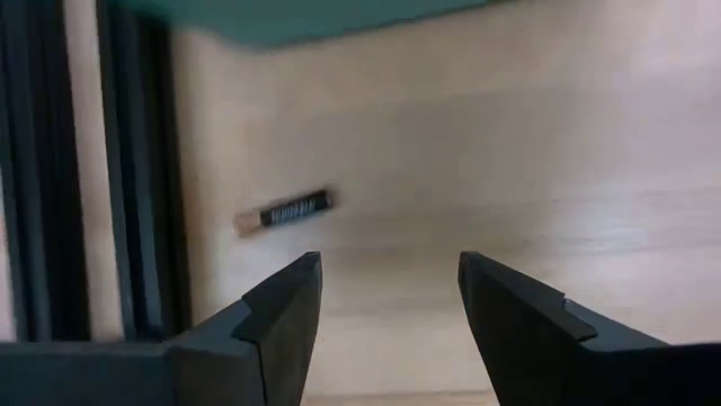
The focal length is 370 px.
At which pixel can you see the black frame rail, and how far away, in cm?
[134,169], 15.8 cm

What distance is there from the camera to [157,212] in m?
0.16

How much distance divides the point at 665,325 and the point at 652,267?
0.076 ft

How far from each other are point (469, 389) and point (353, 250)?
0.08 metres

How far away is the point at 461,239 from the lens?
0.504 ft

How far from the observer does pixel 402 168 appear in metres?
0.16

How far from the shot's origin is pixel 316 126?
162 millimetres

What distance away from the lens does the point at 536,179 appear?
5.87 inches

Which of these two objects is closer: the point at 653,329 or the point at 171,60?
the point at 653,329

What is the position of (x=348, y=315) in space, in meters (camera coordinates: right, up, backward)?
(-0.006, -0.048, -0.160)

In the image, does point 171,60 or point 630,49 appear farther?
point 171,60

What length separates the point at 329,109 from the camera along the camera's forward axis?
0.16 meters

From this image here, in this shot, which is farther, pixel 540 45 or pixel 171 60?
pixel 171 60

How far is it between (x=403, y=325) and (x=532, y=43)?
129 mm

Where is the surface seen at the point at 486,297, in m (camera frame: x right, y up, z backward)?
(0.030, -0.022, -0.089)

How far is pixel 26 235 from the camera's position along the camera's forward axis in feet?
0.53

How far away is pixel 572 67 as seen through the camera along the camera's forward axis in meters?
0.15

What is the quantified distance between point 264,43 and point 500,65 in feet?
0.34
